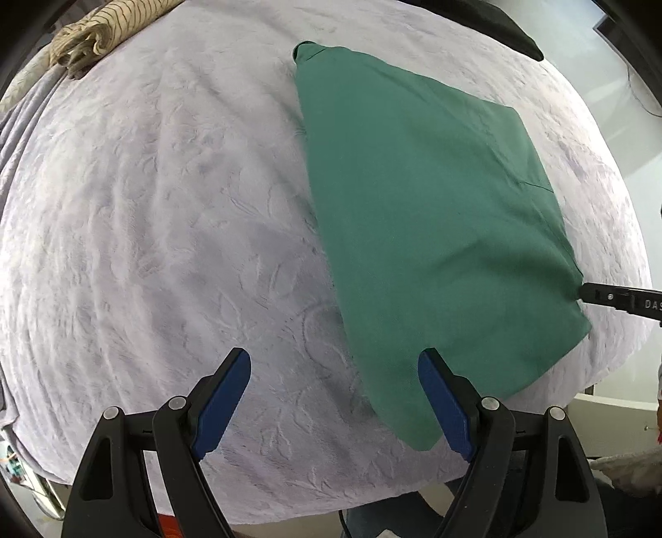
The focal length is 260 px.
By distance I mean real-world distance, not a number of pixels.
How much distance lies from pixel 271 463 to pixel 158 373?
13.2cm

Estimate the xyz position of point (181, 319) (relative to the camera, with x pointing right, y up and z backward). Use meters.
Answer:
(-0.130, -0.035, -0.197)

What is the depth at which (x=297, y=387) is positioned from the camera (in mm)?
192

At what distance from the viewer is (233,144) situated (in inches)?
9.06

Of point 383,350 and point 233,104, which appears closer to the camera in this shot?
point 383,350

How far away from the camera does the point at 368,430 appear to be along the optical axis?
189mm

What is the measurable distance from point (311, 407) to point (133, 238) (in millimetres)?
245

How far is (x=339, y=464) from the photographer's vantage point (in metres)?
0.180

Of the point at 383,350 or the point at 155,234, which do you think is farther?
the point at 155,234

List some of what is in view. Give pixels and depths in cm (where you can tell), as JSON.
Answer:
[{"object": "striped beige cloth", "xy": [99, 29]}, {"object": "pale lilac bed cover", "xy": [165, 206], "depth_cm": 21.5}, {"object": "black garment", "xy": [504, 29]}, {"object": "green garment", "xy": [435, 206], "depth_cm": 18.3}]

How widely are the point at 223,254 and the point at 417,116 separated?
0.738 feet

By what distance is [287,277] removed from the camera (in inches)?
8.28

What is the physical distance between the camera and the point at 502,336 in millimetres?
174

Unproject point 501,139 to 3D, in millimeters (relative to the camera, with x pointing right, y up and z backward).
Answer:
(197, 159, -206)

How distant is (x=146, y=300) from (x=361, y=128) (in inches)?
9.93

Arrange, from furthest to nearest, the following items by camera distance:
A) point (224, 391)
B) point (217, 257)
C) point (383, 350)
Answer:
point (217, 257) > point (383, 350) > point (224, 391)

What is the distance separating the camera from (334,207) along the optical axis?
180mm

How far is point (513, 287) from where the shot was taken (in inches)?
7.21
